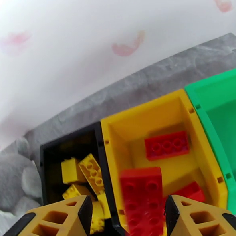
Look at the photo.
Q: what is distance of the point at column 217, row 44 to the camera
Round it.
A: 30 cm.
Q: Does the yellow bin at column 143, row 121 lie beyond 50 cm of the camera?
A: Nope.
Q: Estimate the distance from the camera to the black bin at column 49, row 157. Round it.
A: 26 cm.
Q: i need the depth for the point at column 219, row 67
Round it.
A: 28 cm.
